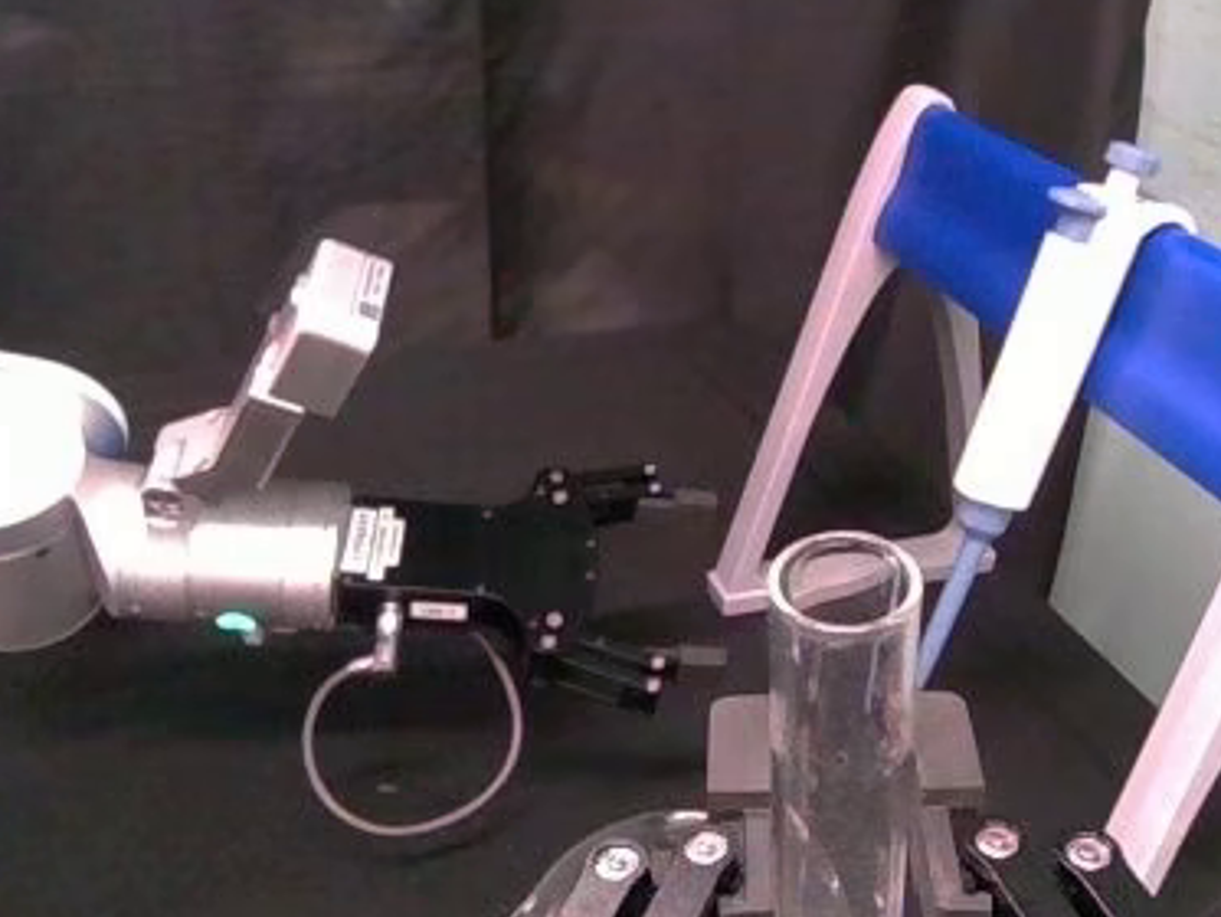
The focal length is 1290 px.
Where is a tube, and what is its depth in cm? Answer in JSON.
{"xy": [849, 591], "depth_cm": 13.5}
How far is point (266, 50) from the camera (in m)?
0.802
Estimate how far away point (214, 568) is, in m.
0.465
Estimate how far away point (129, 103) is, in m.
0.789
